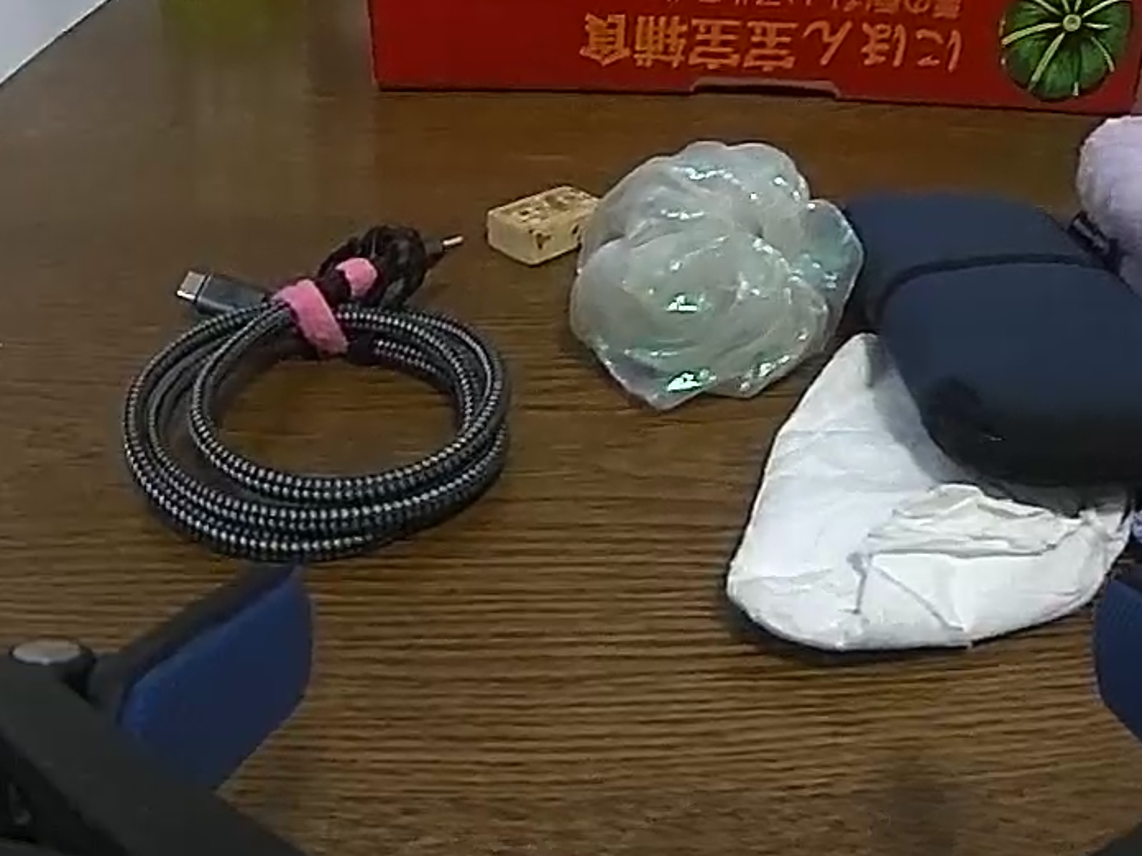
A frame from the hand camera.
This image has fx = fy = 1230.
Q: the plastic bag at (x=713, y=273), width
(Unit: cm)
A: about 6.5 cm
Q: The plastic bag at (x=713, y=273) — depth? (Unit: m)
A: about 0.280 m
